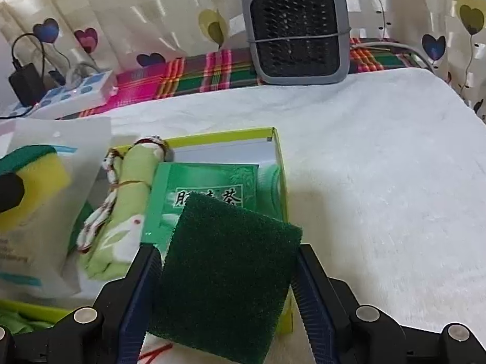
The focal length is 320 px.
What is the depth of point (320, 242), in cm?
20.5
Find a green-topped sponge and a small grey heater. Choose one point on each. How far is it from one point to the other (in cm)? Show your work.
Green-topped sponge: pixel (231, 260), depth ≈ 10.8 cm
Small grey heater: pixel (295, 13), depth ≈ 31.0 cm
Offset across the image ≈ 21.5 cm
Depth offset = 31.0 − 10.8 = 20.2 cm
Total distance = √(offset across the image² + depth offset²) = √(21.5² + 20.2²) = 29.5 cm
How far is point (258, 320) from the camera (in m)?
0.10
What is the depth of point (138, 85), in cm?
47.8
